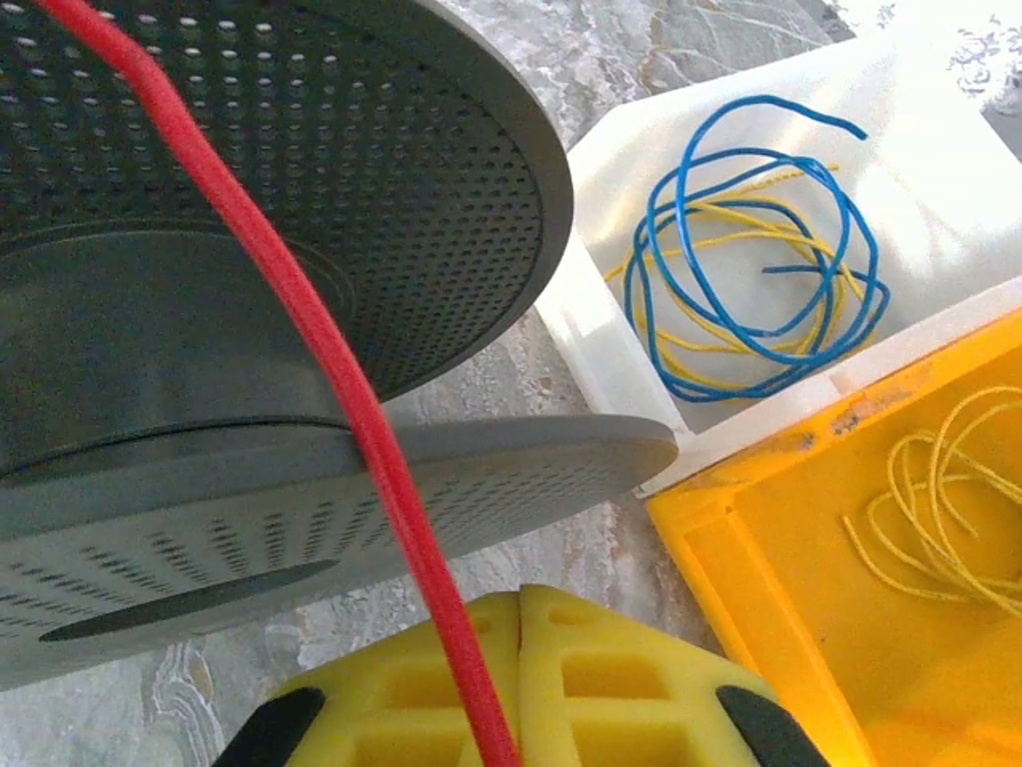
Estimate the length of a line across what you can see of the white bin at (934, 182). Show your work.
Physical size ≈ 18.6 cm
Edges: (556, 342), (984, 121)
Apparent size = √((984 − 556)² + (342 − 121)²) = 482 px
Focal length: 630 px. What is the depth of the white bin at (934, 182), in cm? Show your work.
Distance = focal length × physical size / apparent size = 630 × 18.6 / 482 = 24.3 cm
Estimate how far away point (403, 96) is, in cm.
9.0
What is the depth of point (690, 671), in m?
0.066
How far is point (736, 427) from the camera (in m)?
0.199
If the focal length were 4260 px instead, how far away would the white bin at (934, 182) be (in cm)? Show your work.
Distance = focal length × physical size / apparent size = 4260 × 18.6 / 482 = 164.4 cm
